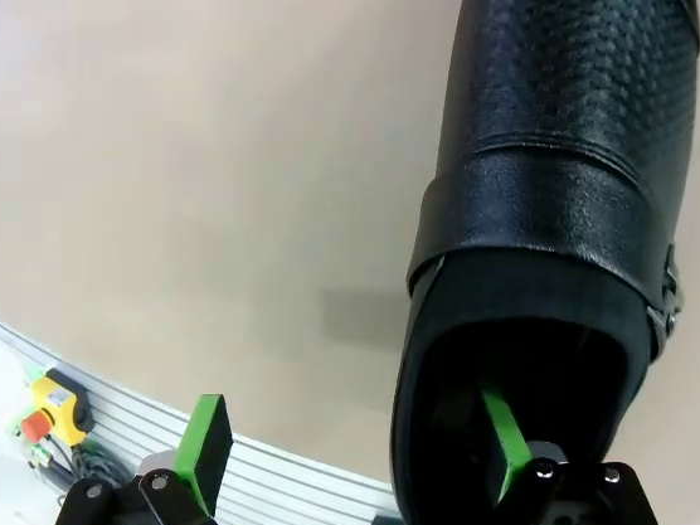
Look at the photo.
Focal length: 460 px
ok so the spot at 248,505 and the spot at 198,515, which one is further away from the camera in this shot

spot at 248,505

Depth of the spot at 315,306 from the viewer? Use mm. Roughly is fine. Leave out the unit.

214

Quick check: how far is the spot at 142,252 from the spot at 248,505? Use mm. Roughly is fine. Leave out the unit.

424

The spot at 315,306 from the spot at 612,176, distance? Use mm. Roughly is fine. Leave out the unit.

150

Distance of the spot at 223,510 from camera < 1300 mm? Reply YES or NO.

YES

